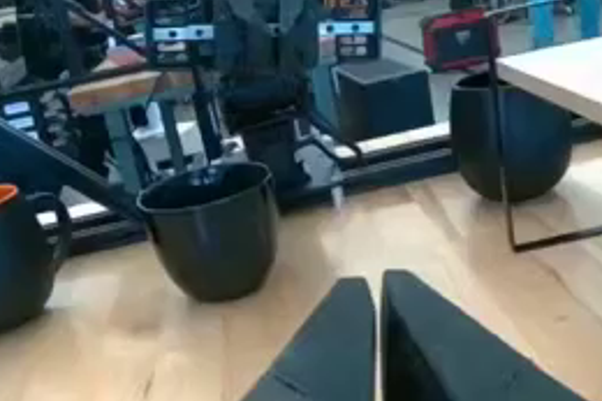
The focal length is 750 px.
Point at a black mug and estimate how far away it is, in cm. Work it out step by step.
Position in the image: (209, 207)
Edges: (155, 249), (276, 219)
Size in the image = sqrt((276 - 155)^2 + (249 - 219)^2) = 125 px
Actual size: about 9.7 cm
Depth = focal length * actual size / size in the image = 750 * 9.7 / 125 = 58.2 cm
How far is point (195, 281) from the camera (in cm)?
58.3
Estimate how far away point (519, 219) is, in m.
0.618
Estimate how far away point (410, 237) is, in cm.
62.5
